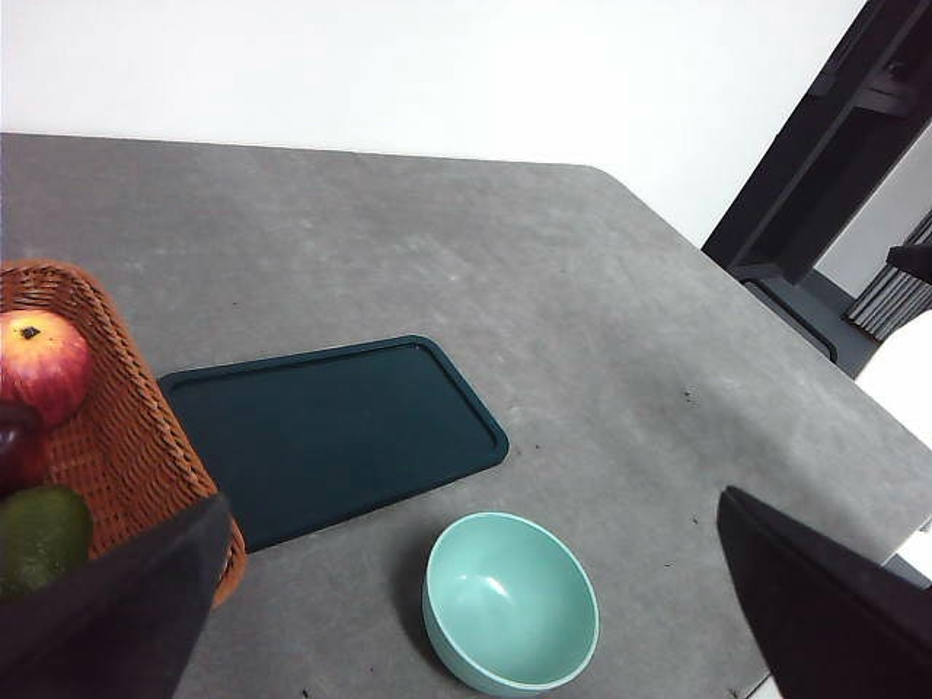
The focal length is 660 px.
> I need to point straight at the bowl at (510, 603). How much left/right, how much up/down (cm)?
2.3 cm to the right, 26.4 cm down.
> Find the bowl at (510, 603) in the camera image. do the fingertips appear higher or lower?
Higher.
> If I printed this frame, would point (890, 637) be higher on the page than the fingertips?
No.
